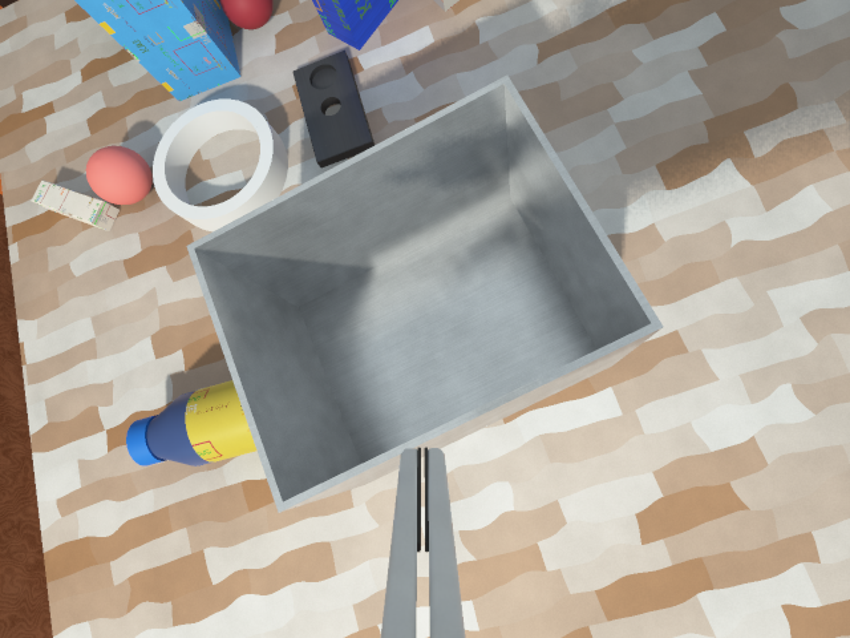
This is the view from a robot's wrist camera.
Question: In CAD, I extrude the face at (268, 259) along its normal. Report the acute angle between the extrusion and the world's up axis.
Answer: about 90°

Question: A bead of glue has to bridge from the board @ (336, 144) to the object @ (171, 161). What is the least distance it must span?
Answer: about 2.2 cm

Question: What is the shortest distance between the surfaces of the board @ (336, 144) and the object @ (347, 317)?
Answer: about 8.2 cm

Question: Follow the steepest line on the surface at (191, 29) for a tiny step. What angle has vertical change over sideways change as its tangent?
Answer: about 90°

